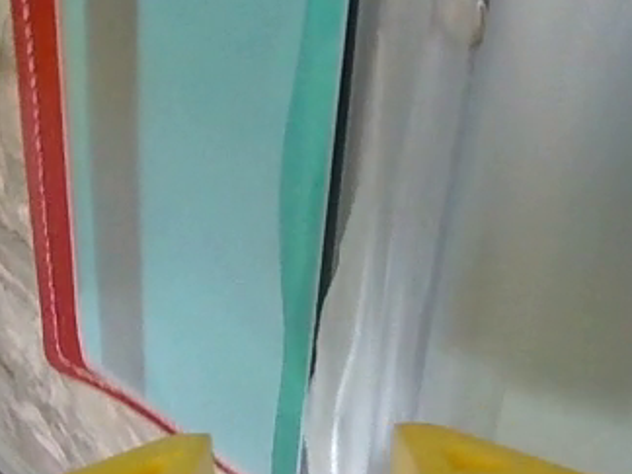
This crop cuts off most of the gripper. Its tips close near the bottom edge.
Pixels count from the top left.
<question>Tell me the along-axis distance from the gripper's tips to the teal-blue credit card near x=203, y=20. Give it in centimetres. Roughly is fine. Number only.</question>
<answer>4</answer>
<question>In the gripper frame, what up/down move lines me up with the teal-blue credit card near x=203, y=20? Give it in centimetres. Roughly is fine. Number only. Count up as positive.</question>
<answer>5</answer>
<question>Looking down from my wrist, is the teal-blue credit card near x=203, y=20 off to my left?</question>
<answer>yes</answer>
